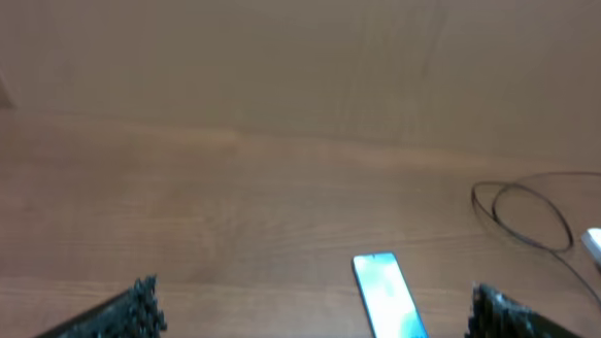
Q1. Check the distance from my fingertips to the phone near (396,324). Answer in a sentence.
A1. The separation between the fingertips and the phone near (396,324) measures 16.8 inches.

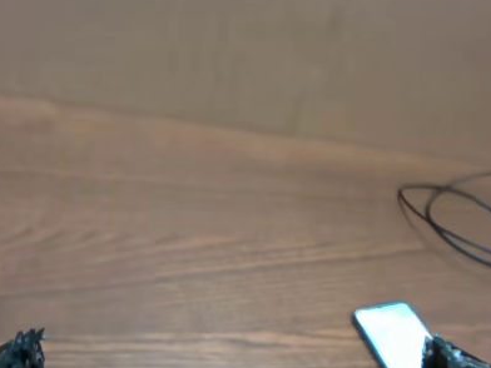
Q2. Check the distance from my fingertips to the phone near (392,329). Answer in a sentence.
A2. The separation between the fingertips and the phone near (392,329) measures 14.2 inches.

